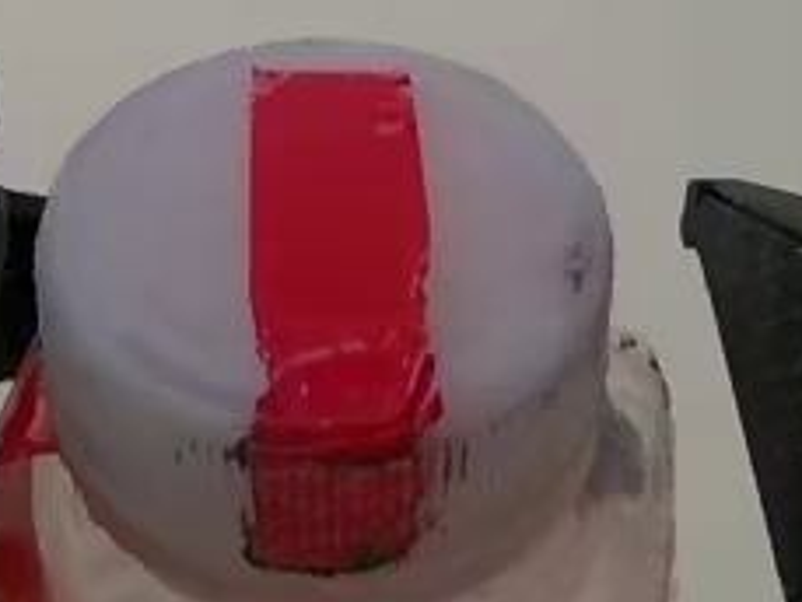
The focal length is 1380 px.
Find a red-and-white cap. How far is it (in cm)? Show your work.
Position in the image: (323, 257)
Opposite edges: (43, 336), (607, 336)
Size in pixels = 607 − 43 = 564 px
True size ≈ 3.7 cm
Distance = focal length × true size / size in pixels = 1380 × 3.7 / 564 = 9.1 cm
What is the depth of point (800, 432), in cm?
8.4
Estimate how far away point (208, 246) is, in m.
0.09
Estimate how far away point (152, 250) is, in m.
0.09
